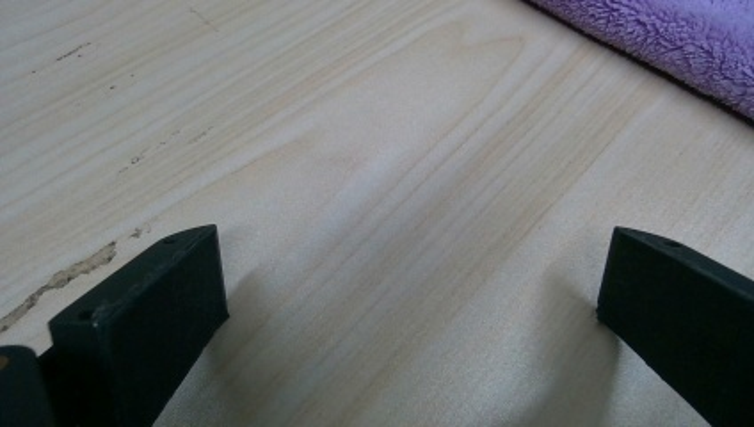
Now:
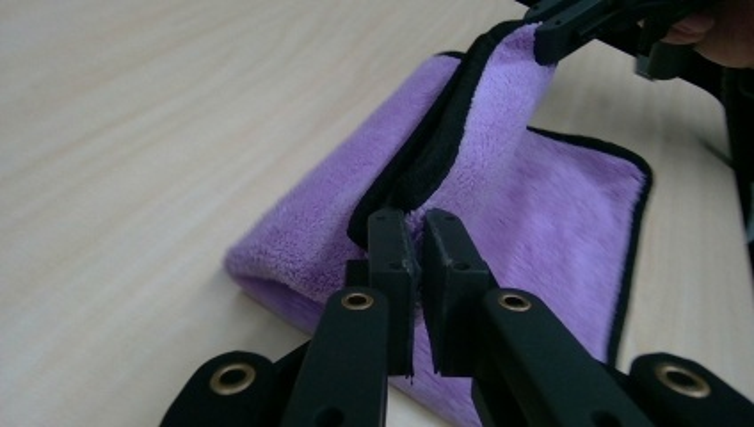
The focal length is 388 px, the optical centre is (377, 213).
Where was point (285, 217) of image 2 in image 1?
moved
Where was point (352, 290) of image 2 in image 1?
on the gripper
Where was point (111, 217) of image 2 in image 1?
out of view
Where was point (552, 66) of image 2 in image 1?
moved
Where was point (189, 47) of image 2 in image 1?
out of view
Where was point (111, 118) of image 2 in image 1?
out of view
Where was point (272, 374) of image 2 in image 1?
on the gripper
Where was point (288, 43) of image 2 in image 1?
out of view
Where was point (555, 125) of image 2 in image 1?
out of view
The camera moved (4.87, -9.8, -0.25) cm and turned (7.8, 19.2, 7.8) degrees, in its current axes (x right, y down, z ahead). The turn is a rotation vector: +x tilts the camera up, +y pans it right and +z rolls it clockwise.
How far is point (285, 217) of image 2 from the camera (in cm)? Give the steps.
Same point in image 1: it moved, so can't triangulate
Depth ≈ 12.9 cm
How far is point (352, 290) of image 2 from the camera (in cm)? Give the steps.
Same point in image 1: it moves with the camera, so can't triangulate
Depth ≈ 7.3 cm
